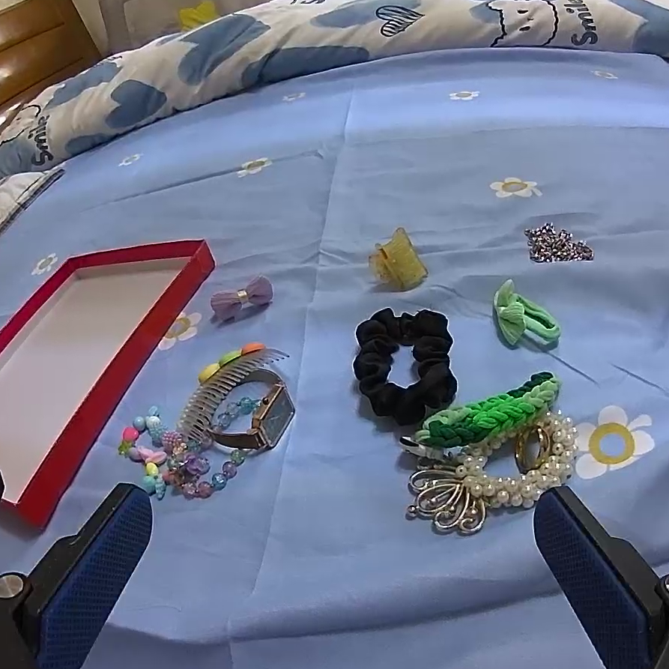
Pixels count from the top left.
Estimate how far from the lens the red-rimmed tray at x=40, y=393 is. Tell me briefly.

Maybe 342 mm.

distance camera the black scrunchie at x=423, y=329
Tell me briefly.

Depth: 278 mm.

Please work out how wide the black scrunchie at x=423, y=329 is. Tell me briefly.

That'd be about 55 mm.

